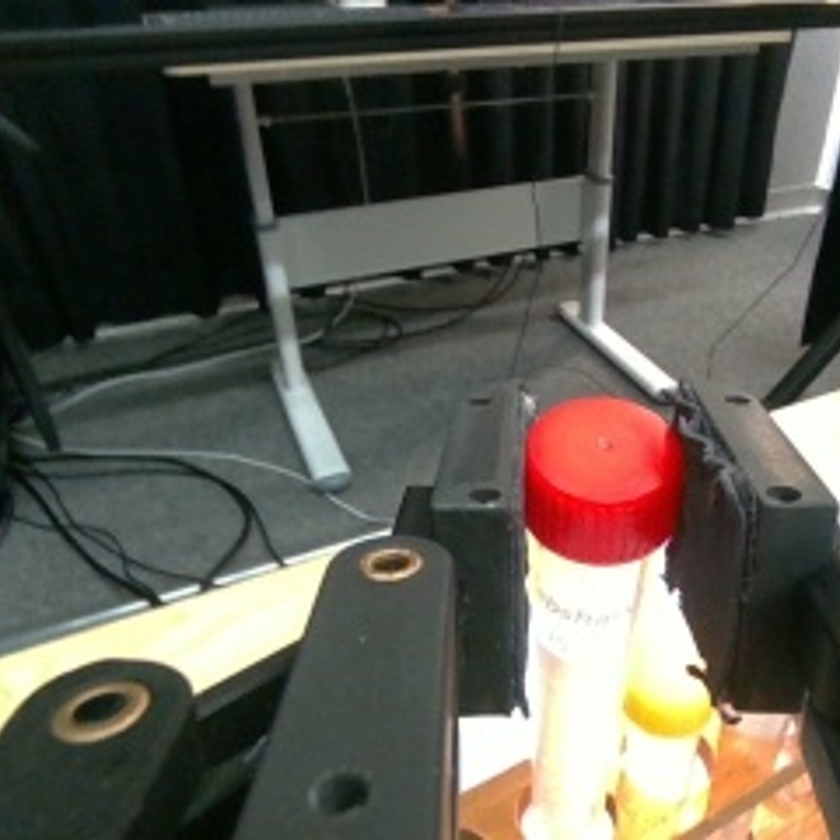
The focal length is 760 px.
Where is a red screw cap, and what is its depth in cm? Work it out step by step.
Location: (603, 453)
Opposite edges: (603, 397), (603, 561)
Apparent size = 561 - 397 = 164 px
Physical size ≈ 2.0 cm
Depth = focal length * physical size / apparent size = 760 * 2.0 / 164 = 9.3 cm
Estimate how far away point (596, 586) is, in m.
0.092
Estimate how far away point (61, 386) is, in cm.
170.0
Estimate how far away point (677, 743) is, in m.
0.167
